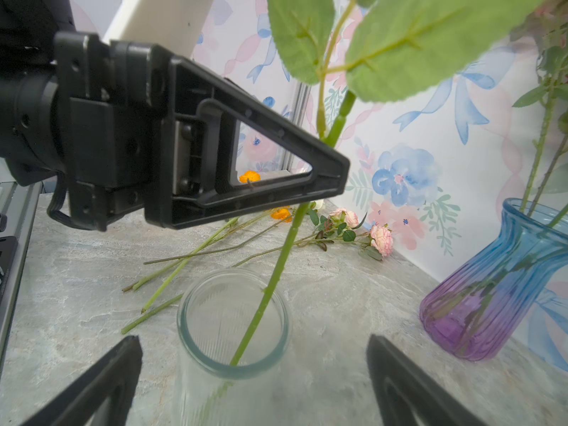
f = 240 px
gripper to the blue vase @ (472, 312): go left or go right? Confirmed: right.
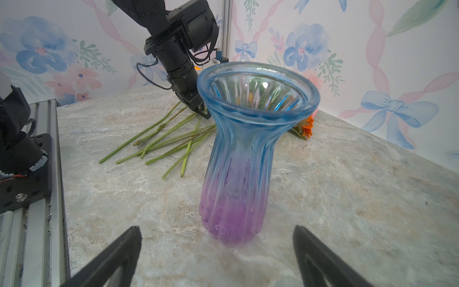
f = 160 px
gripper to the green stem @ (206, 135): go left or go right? Confirmed: left.
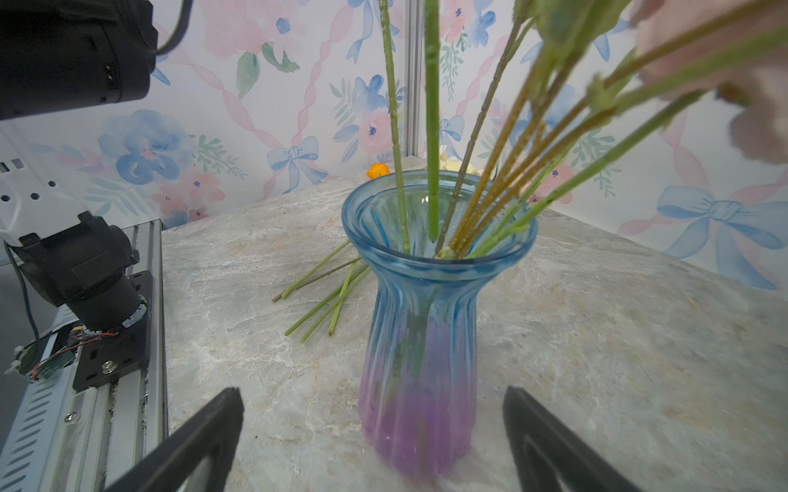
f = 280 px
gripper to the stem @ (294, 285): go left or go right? Confirmed: left.
